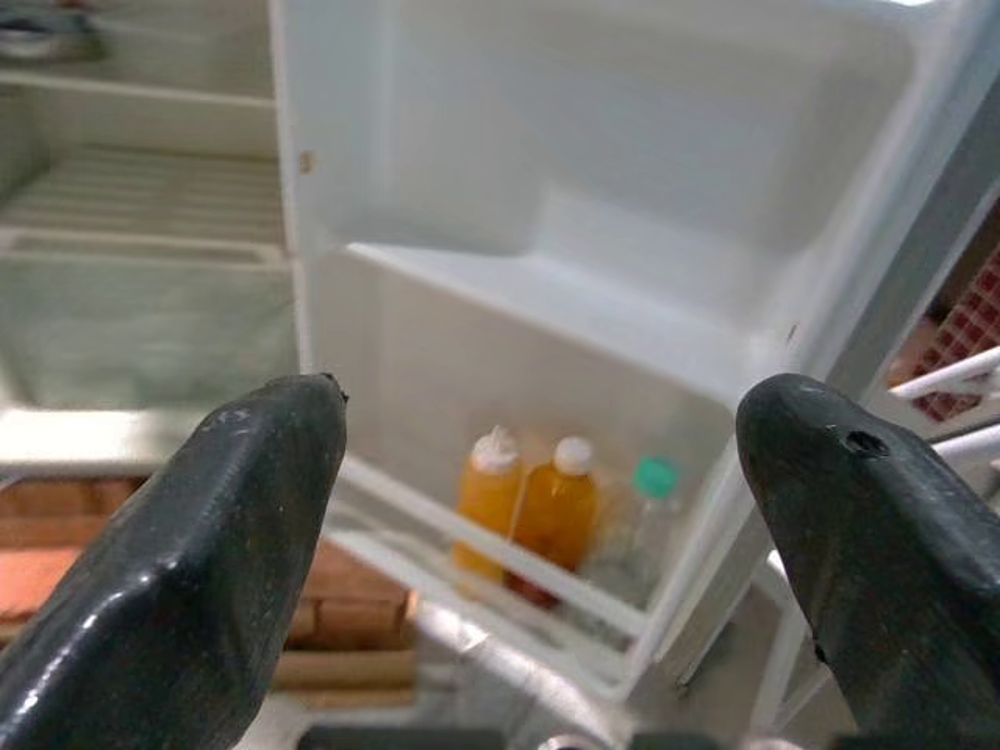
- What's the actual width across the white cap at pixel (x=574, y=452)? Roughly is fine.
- 3 cm.
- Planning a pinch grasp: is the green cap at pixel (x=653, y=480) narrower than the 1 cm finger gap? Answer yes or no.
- No.
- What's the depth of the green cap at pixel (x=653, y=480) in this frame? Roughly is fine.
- 48 cm.
